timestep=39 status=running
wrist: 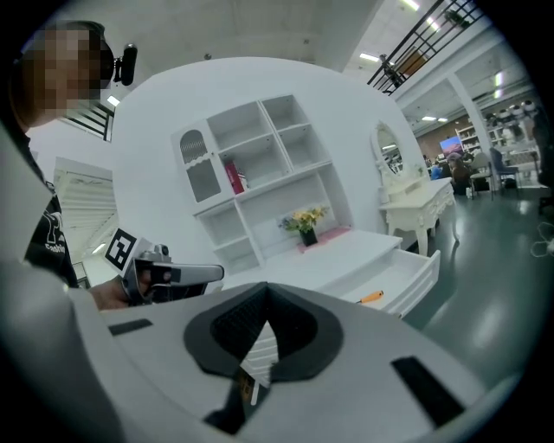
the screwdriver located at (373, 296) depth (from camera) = 40.2 cm
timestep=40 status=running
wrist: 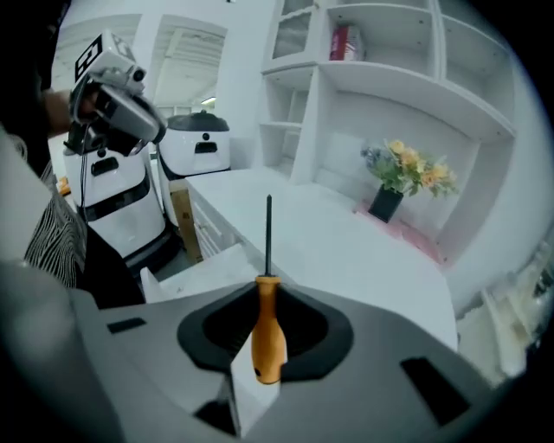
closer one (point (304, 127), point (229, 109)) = Point (304, 127)
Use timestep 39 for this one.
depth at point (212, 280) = 17.8 cm
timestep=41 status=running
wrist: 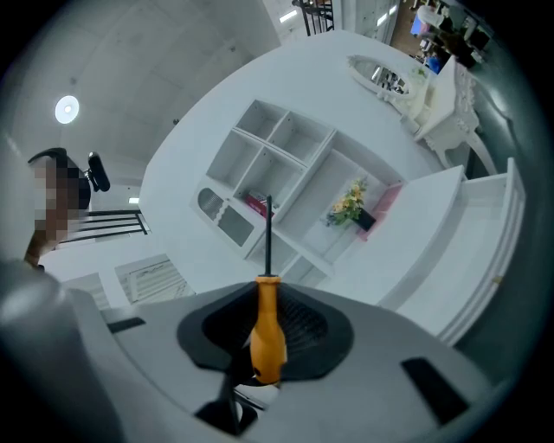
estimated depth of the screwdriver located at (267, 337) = 10.1 cm
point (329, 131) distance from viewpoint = 65.0 cm
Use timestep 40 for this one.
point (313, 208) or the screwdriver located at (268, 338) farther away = Point (313, 208)
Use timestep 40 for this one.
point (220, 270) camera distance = 28.1 cm
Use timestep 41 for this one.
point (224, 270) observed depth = 125.3 cm
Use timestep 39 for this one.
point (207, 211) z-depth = 78.7 cm
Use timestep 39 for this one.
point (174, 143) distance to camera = 73.3 cm
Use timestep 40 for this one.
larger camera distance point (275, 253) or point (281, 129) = Point (281, 129)
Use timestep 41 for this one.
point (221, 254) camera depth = 124.4 cm
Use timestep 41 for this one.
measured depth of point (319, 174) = 89.7 cm
